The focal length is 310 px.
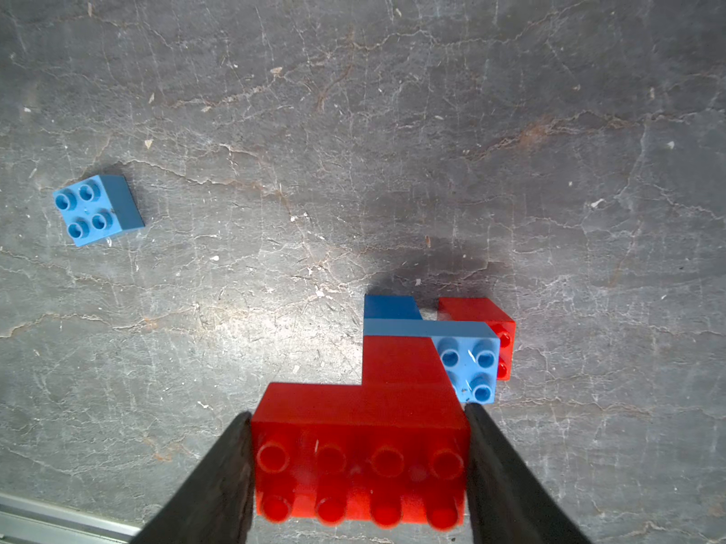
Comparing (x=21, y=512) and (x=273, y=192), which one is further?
(x=21, y=512)

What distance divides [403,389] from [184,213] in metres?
0.172

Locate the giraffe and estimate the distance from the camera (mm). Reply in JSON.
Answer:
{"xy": [401, 371], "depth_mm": 111}

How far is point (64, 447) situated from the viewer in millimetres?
232

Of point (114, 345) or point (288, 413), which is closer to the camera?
point (288, 413)

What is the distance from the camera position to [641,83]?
6.76 inches

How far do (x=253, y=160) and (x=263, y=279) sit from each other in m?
0.070

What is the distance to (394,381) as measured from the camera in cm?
10.6

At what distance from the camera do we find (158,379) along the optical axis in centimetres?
21.7

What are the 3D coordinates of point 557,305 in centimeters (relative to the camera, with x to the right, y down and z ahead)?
(12.5, 2.0, 20.0)

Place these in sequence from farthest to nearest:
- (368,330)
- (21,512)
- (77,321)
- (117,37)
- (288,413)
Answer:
(21,512) → (77,321) → (117,37) → (368,330) → (288,413)

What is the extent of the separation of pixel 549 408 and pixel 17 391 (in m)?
0.388

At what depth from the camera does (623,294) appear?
0.198m

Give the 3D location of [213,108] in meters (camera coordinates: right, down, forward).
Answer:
(-0.090, -0.091, 0.177)

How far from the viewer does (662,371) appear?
0.687 ft

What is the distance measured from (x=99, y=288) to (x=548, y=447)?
330 mm

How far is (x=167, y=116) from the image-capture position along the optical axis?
17.8 cm

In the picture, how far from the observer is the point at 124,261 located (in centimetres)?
19.9
